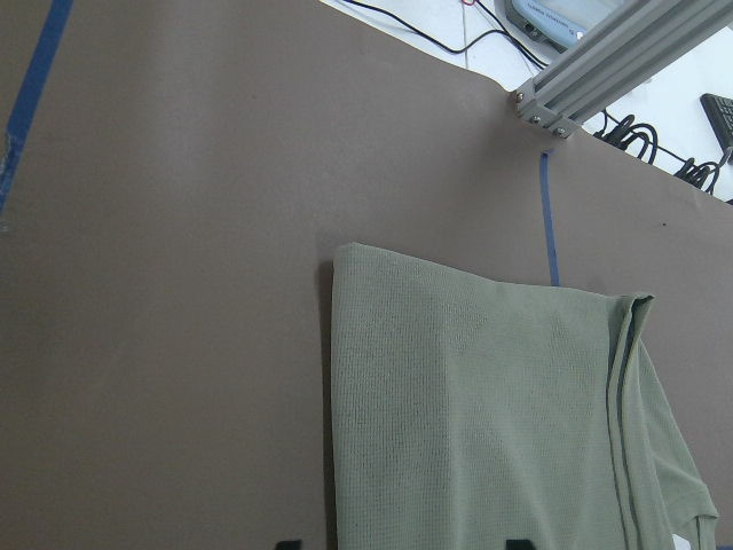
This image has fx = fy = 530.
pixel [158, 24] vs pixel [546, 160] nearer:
pixel [158, 24]
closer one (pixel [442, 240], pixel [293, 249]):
pixel [293, 249]
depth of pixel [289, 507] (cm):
28
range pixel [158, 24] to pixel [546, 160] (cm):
35
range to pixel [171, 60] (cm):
34
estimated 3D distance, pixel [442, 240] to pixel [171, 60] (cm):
22
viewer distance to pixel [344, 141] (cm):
39
